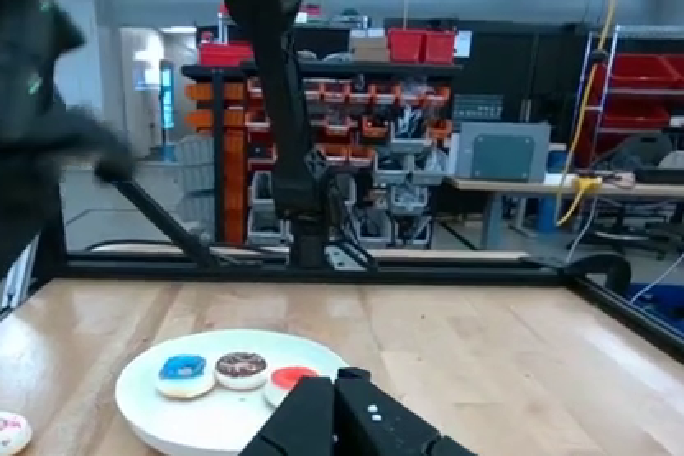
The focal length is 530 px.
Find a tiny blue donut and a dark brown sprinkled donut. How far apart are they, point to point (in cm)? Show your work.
Tiny blue donut: pixel (183, 367), depth ≈ 45.7 cm
Dark brown sprinkled donut: pixel (240, 362), depth ≈ 48.1 cm
Difference across the image ≈ 4.8 cm
Depth difference = 48.1 − 45.7 = 2.4 cm
Distance = √(difference across the image² + depth difference²) = √(4.8² + 2.4²) = 5.4 cm
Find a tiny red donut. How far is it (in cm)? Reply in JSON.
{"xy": [281, 374], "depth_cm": 45.0}
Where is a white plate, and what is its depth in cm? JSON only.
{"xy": [201, 428], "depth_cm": 39.6}
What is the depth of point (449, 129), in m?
2.067
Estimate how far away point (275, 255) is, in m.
0.771
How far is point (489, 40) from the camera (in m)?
3.397
